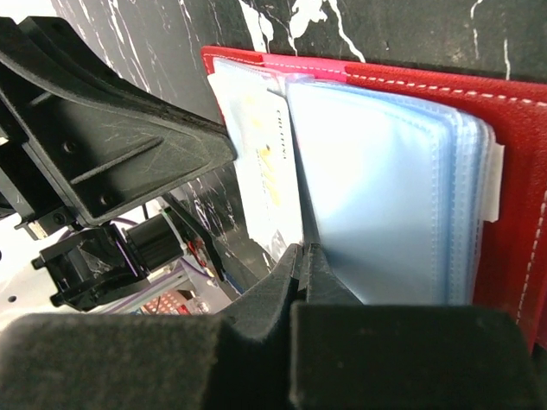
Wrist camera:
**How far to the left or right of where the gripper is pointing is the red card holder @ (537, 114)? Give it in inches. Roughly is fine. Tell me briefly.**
Should be 2 inches to the right.

